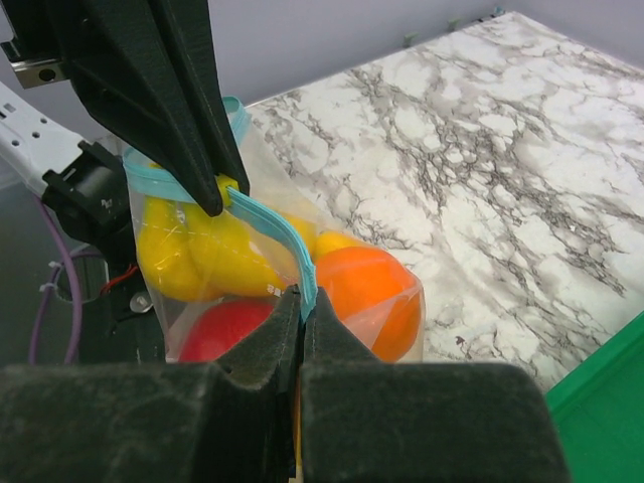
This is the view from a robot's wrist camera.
| farther from viewpoint the spot at (369, 328) vs the spot at (292, 331) | The spot at (369, 328). |
| range to the spot at (387, 200) | 19.9 inches. |
| nearest to cam (the spot at (346, 108)|the spot at (128, 112)) | The spot at (128, 112). |
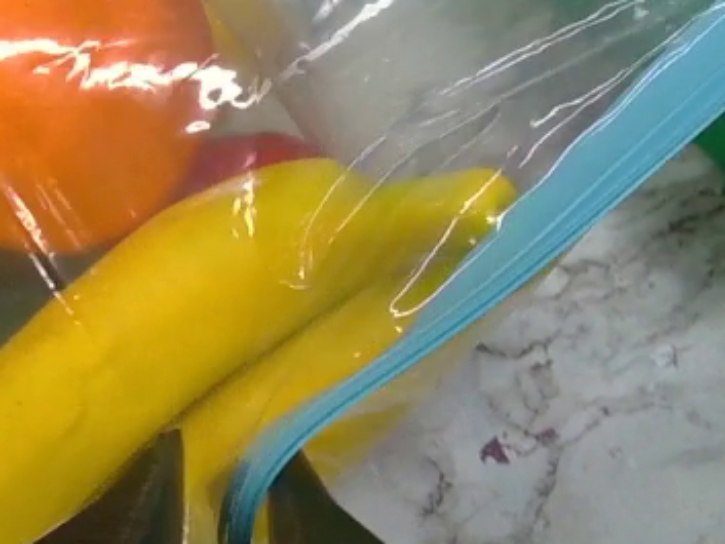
| farther from viewpoint the spot at (150, 370) vs the spot at (701, 161) | The spot at (701, 161). |
| range to the spot at (539, 444) | 10.4 inches. |
| nearest to cam (the spot at (604, 487)|the spot at (263, 255)) | The spot at (263, 255). |
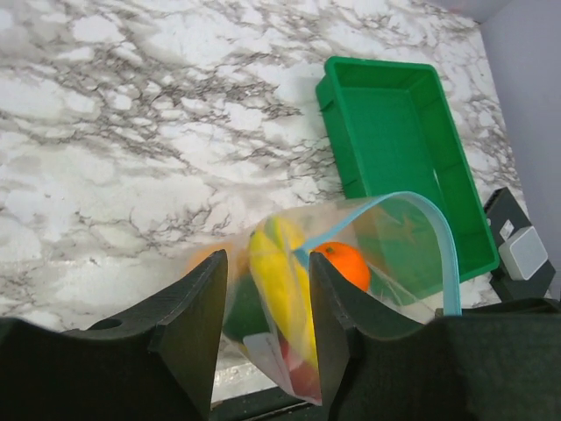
| farther from viewpoint the spot at (463, 30) vs the spot at (7, 217) | The spot at (463, 30). |
| range to the spot at (466, 235) | 23.6 inches. |
